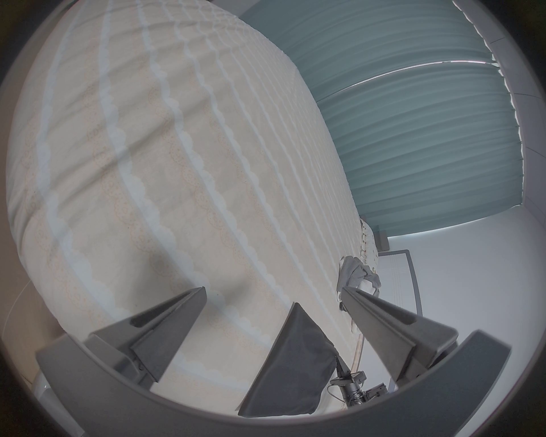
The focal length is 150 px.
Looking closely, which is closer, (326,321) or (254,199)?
(254,199)

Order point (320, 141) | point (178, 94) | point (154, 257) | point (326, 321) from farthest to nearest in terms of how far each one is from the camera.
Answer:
point (320, 141) > point (326, 321) > point (178, 94) > point (154, 257)

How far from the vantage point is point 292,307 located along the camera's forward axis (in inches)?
9.76

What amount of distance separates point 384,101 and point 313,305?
167.1 cm

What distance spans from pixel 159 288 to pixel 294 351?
0.25 m

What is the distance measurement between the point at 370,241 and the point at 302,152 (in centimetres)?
107.5

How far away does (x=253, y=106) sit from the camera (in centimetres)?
26.8

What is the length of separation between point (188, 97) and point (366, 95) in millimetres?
1591

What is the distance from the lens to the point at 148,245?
106 mm

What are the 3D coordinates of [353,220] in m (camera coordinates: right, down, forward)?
(0.567, 0.011, 0.955)

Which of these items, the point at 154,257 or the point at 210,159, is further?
the point at 210,159

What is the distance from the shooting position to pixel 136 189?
0.338 feet

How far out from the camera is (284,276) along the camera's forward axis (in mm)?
249

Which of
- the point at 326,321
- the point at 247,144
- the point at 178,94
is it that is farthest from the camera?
the point at 326,321

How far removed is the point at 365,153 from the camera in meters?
1.24

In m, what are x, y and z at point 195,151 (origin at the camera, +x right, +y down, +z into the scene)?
(-0.092, -0.080, 0.157)

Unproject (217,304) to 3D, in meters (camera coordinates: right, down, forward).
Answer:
(-0.061, 0.095, 0.145)

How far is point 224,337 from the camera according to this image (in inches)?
5.48

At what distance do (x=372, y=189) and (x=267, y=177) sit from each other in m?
1.58

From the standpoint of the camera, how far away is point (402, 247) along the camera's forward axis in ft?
4.15

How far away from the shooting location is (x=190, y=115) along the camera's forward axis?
0.15m

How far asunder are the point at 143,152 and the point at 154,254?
9.9cm

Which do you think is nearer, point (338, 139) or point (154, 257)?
point (154, 257)
